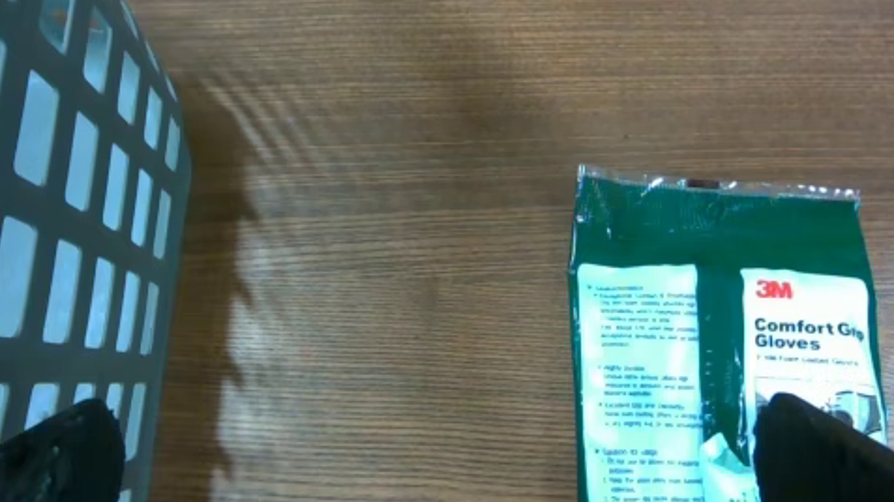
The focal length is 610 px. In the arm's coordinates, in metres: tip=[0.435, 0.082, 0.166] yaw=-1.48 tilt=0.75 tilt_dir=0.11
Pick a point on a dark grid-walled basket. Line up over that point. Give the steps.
Dark grid-walled basket: pixel (15, 167)
Where the gripper would land: (444, 410)
Offset right in the image ≈ -0.101 m
Offset up in the image ≈ 0.056 m
Image right, in the arm's axes = (cos(yaw), sin(yaw)) = (cos(-1.48), sin(-1.48)) = (0.091, -0.996)
Image up, in the arm's axes = (-sin(yaw), cos(yaw)) = (0.996, 0.091)
Move = offset right × image right + offset up × image up = -0.101 × (0.091, -0.996) + 0.056 × (0.996, 0.091) = (0.047, 0.106) m
Target = tip + move = (0.435, 0.082) + (0.047, 0.106) = (0.482, 0.188) m
Distance to move = √(0.047² + 0.106²) = 0.116 m
Lined up before moving (within 0.02 m)? 0.116 ≥ 0.02, so no
